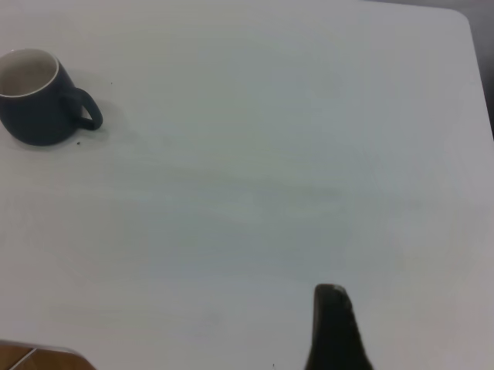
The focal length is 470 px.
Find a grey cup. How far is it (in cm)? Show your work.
Pixel: (31, 104)
Endpoints: (51, 55), (51, 144)
Apparent size = 144 - 55 = 89 px
Real size ≈ 10.2 cm
Distance from the camera = focal length * real size / apparent size = 470 * 10.2 / 89 = 53.9 cm
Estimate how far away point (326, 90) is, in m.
0.605
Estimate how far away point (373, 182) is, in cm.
53.5
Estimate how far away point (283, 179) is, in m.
0.537
